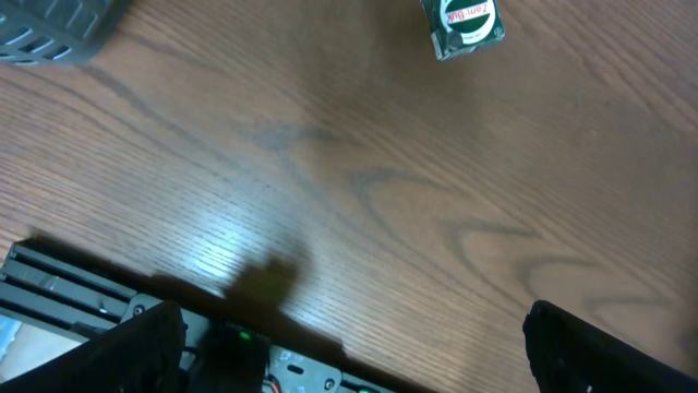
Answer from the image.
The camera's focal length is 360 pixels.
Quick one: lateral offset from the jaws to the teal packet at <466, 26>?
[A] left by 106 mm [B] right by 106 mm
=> B
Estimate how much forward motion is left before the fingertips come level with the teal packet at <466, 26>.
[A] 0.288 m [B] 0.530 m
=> A
